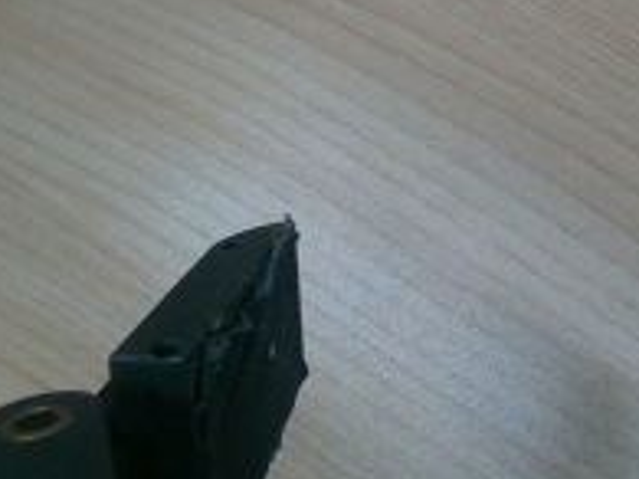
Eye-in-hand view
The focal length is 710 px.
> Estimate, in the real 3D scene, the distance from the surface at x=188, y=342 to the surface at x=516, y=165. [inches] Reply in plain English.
The surface at x=188, y=342 and the surface at x=516, y=165 sit about 4 in from each other.
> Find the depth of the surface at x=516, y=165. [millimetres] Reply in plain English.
From where the picture was taken, the surface at x=516, y=165 is about 151 mm away.
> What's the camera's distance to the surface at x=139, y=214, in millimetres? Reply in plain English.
Relative to the camera, the surface at x=139, y=214 sits at a depth of 155 mm.
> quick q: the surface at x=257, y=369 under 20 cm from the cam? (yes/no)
yes
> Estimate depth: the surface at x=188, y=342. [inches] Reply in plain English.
The distance from the camera to the surface at x=188, y=342 is 3 in.
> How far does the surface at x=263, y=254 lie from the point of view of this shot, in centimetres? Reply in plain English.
In camera coordinates, the surface at x=263, y=254 has a depth of 9 cm.
